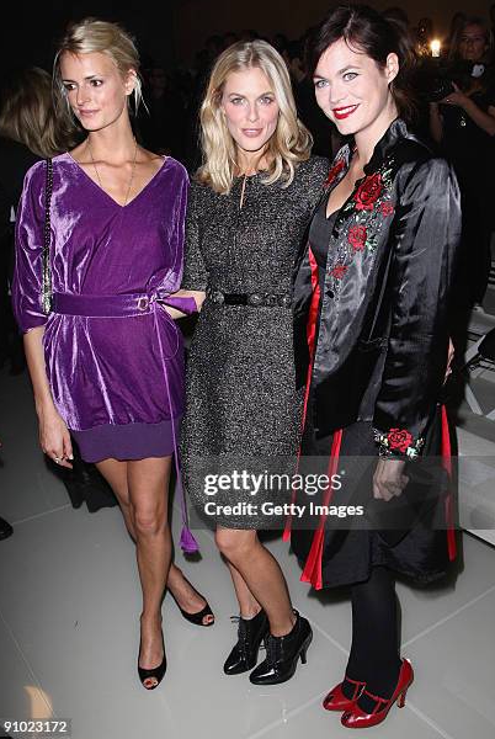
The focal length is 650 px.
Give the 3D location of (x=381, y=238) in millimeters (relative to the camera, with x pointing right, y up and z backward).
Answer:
(290, 285, -1405)

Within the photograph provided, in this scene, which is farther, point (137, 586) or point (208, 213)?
point (137, 586)

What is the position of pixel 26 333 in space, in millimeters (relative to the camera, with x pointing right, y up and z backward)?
(-626, 103, -1832)

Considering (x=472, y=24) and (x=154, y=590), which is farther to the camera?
(x=472, y=24)

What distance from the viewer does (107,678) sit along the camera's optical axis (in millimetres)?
2114

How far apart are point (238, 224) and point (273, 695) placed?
1423 mm

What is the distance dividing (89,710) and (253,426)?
1062 mm

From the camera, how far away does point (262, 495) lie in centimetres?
181

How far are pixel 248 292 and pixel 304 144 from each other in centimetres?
43

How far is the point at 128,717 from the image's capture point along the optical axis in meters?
1.97

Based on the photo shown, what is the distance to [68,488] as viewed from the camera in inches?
118

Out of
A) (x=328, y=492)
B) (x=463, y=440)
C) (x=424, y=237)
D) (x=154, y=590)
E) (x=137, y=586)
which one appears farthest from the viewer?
(x=463, y=440)

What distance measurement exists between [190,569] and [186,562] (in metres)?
0.05

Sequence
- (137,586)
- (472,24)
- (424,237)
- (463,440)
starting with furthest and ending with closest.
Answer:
(472,24)
(463,440)
(137,586)
(424,237)

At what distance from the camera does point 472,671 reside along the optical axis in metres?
2.01

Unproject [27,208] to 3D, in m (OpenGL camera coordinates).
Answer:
(-0.60, 0.44, -1.75)

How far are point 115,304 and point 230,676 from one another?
1.25 m

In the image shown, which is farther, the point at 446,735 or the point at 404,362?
the point at 446,735

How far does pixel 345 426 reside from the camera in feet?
5.22

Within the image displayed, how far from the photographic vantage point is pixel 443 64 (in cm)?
357

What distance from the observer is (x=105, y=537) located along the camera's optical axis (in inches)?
112

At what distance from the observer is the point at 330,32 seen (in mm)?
1452

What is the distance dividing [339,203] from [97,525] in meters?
1.97
